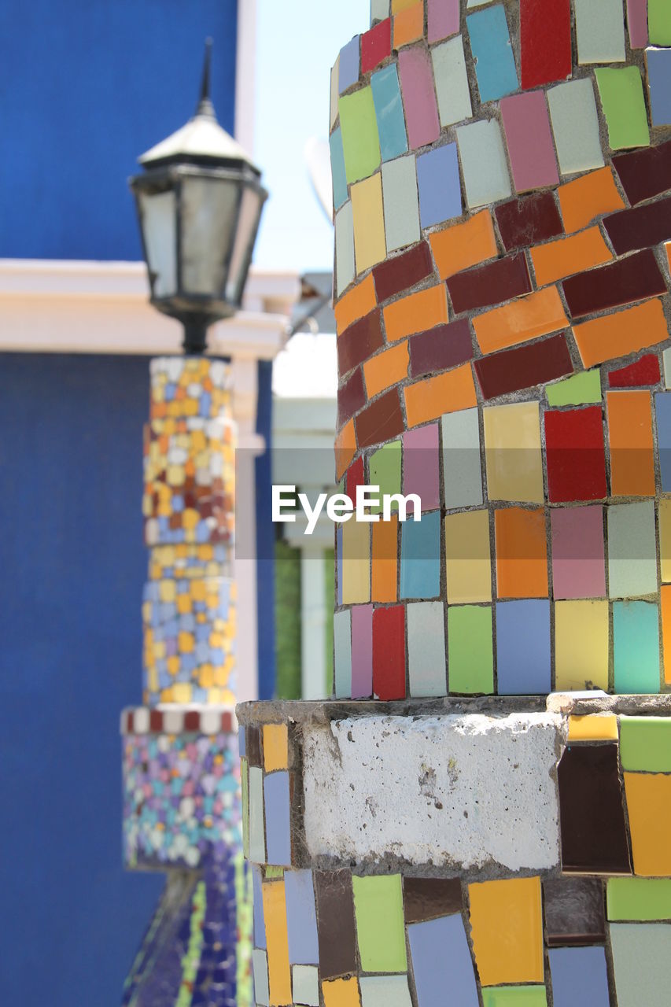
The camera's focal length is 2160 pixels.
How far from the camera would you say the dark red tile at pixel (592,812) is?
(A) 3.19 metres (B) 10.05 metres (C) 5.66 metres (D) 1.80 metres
D
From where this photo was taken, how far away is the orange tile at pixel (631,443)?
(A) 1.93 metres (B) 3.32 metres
A
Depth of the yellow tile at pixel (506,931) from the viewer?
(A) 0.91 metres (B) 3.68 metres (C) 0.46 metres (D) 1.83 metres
D
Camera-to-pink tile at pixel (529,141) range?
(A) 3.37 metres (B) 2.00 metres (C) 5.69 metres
B
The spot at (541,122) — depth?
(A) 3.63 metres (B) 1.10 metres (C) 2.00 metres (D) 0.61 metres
C
